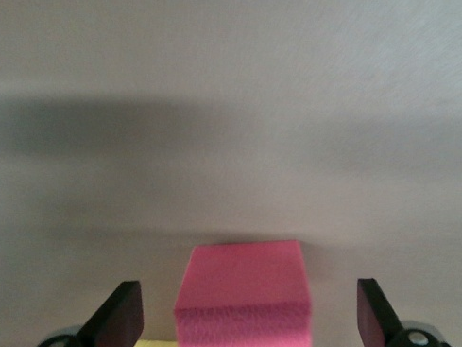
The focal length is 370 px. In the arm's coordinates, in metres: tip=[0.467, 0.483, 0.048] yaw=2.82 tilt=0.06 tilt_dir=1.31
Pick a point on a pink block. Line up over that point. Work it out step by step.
Pink block: pixel (242, 309)
Where the gripper would land: (251, 283)
Gap right in the picture ≈ -0.003 m
Gap up in the picture ≈ -0.005 m
Picture right, in the arm's axes = (cos(yaw), sin(yaw)) = (cos(2.82), sin(2.82)) = (-0.949, 0.316)
Picture up, in the arm's axes = (-sin(yaw), cos(yaw)) = (-0.316, -0.949)
Move = gap right · picture right + gap up · picture up = -0.003 · (-0.949, 0.316) + (-0.005) · (-0.316, -0.949) = (0.004, 0.004) m
Goal = tip + move = (0.467, 0.483) + (0.004, 0.004) = (0.471, 0.487) m
Length of the move = √(0.004² + 0.004²) = 0.006 m
Lined up to begin with (within 0.02 m)? 0.006 < 0.02, so yes
